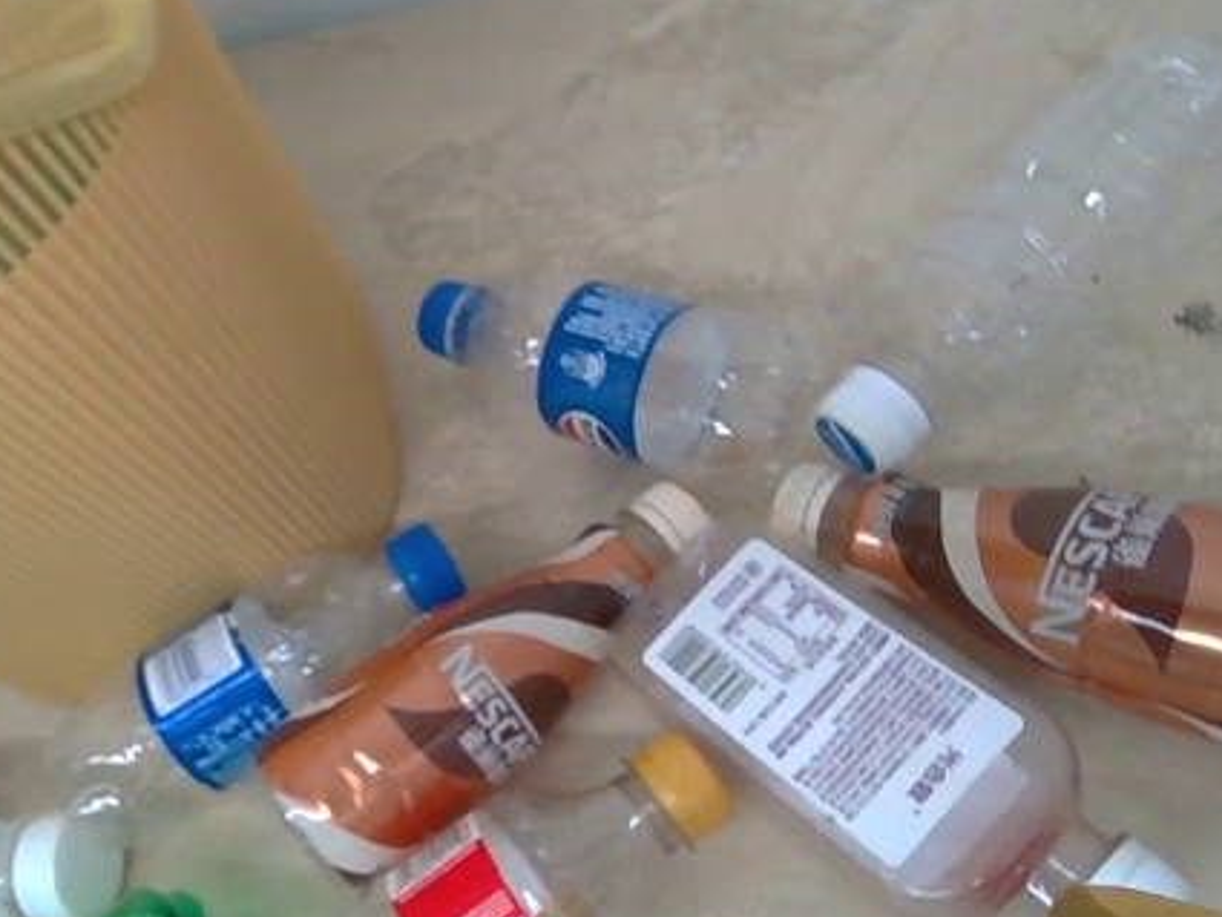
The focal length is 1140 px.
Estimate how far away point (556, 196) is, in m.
0.506
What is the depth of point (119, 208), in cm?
29.3
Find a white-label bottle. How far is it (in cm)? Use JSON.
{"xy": [843, 722], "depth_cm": 30.9}
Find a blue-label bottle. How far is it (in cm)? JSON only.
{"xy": [634, 380], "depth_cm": 37.1}
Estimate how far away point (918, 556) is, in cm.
32.4
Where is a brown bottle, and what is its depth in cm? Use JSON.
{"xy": [441, 722], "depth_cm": 33.9}
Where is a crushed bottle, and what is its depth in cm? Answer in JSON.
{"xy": [1076, 179], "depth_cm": 34.1}
